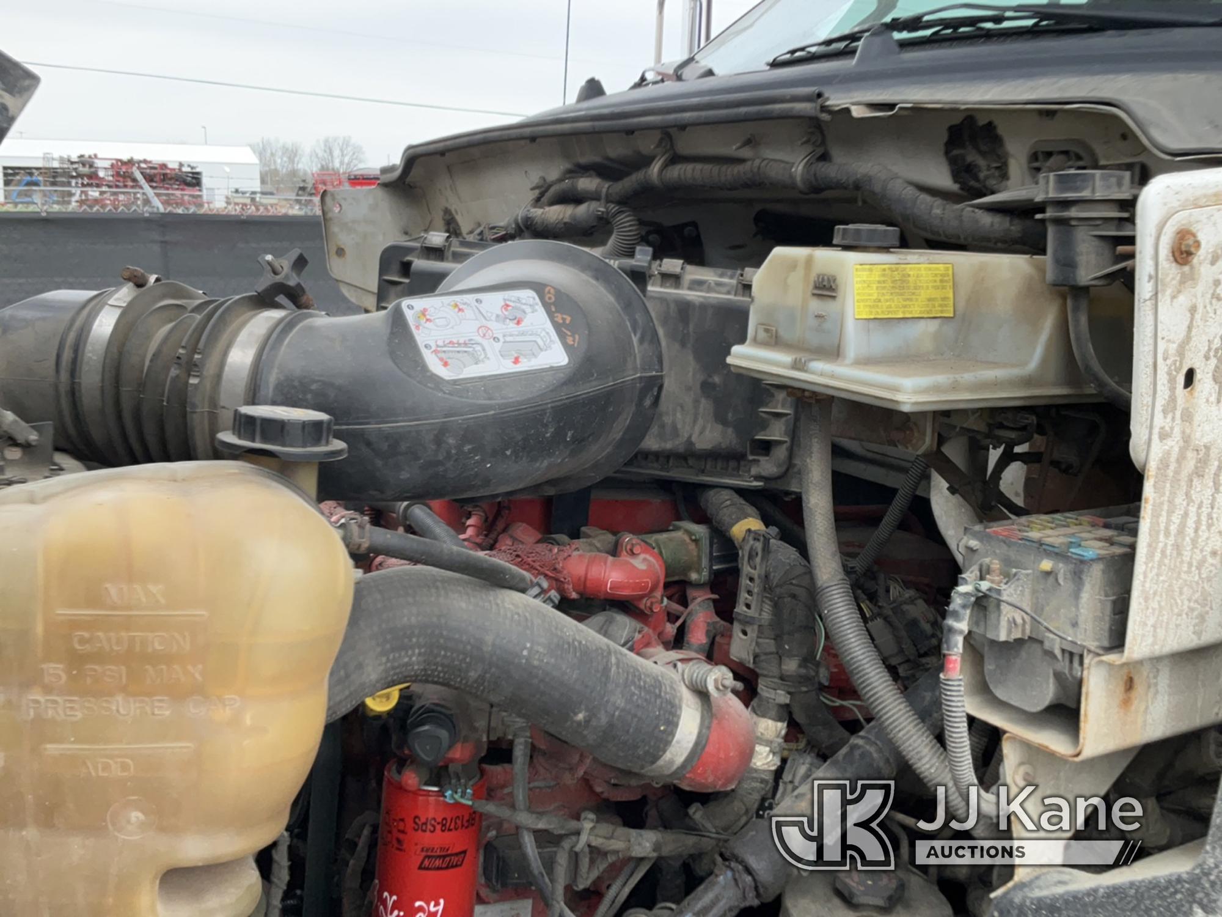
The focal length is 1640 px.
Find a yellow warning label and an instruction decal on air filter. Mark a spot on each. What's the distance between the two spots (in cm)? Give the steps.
Yellow warning label: at (903, 290), depth: about 136.7 cm
Instruction decal on air filter: at (484, 334), depth: about 141.8 cm
Offset across the image: about 35.4 cm
Depth offset = 141.8 - 136.7 = 5.1 cm
Straight-line distance = sqrt(offset across the image^2 + depth offset^2) = sqrt(35.4^2 + 5.1^2) = 35.8 cm
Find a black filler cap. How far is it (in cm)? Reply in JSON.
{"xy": [282, 434], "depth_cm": 119.6}
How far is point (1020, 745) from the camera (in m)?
1.277
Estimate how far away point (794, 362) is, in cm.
139.2
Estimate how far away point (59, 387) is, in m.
1.436
